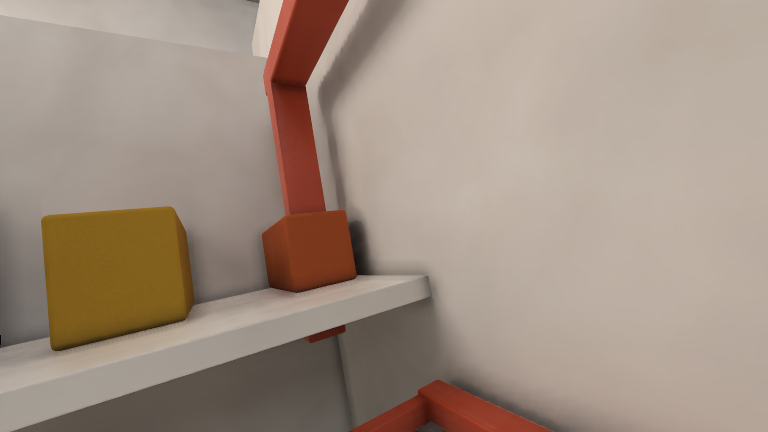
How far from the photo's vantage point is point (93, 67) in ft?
2.709

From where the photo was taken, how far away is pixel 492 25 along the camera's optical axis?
1.309ft

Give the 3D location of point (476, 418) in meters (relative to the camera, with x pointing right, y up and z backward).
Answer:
(0.127, -0.277, -0.409)

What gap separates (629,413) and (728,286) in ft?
0.544

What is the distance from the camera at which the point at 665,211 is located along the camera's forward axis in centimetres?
27.0

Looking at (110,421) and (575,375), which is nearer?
(575,375)

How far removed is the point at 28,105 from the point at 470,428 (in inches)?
47.57

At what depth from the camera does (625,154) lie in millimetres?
291

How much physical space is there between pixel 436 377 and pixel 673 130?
53.0 cm

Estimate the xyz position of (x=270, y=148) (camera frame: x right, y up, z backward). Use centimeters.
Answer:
(-39.3, 23.3, -103.2)

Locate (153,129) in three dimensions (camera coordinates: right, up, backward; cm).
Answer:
(-67.3, 25.3, -87.1)

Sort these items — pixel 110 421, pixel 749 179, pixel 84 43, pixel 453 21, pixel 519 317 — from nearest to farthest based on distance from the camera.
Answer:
pixel 749 179 → pixel 519 317 → pixel 453 21 → pixel 110 421 → pixel 84 43

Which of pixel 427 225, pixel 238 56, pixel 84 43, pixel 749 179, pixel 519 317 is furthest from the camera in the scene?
pixel 238 56

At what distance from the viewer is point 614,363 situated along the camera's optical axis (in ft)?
1.045

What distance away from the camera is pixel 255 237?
3.149 feet

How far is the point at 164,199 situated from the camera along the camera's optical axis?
2.808 ft

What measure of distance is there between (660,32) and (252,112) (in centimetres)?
104.7

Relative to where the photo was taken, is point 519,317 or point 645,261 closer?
point 645,261

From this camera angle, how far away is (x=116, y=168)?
81.4 centimetres

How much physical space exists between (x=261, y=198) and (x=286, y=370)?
21.88 inches

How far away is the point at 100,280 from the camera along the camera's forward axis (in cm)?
50.3

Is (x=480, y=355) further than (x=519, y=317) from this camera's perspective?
Yes

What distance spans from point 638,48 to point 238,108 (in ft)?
3.429
